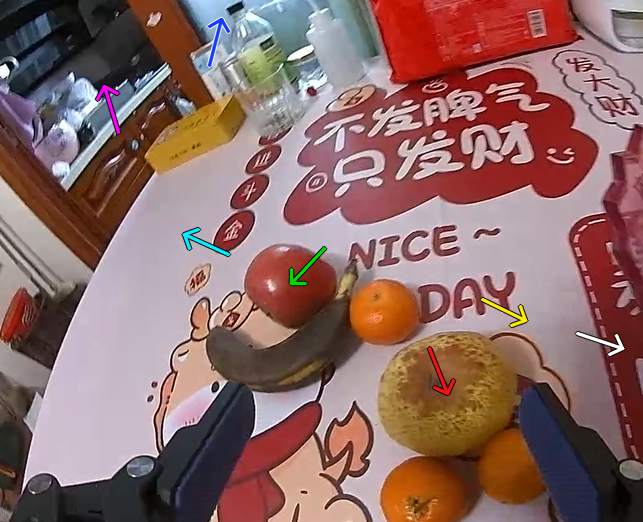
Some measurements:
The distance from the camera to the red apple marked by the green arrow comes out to 26.4 cm.
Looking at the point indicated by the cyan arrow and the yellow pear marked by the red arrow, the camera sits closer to the yellow pear marked by the red arrow.
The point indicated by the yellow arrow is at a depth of 22.5 cm.
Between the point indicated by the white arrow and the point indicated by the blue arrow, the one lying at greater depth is the point indicated by the blue arrow.
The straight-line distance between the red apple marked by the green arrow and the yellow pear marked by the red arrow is 13.4 cm.
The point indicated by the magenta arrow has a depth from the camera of 172.7 cm.
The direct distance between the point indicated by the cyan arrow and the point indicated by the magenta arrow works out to 183.9 cm.
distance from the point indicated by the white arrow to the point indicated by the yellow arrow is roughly 6.8 cm
